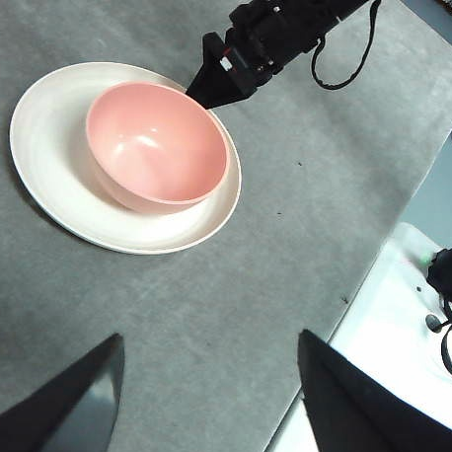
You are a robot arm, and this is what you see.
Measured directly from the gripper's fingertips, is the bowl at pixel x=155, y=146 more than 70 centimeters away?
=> no
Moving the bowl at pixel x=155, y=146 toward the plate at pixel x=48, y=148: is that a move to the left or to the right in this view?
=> left
